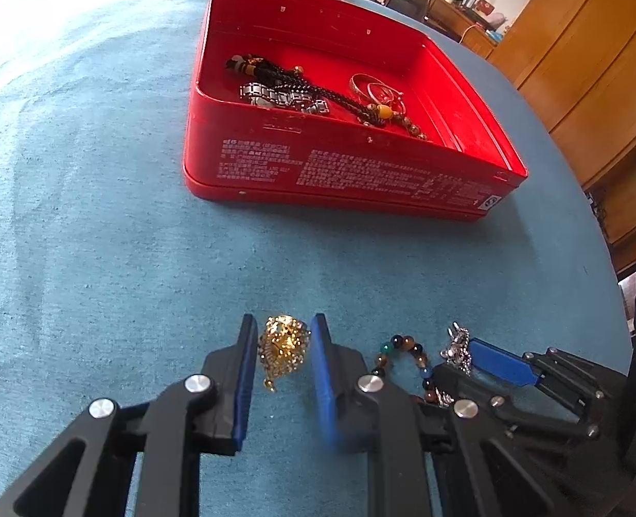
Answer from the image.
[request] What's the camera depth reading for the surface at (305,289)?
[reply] 17.0 cm
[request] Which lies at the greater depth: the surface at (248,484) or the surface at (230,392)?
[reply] the surface at (248,484)
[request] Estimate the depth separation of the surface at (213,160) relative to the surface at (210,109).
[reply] 2.7 cm
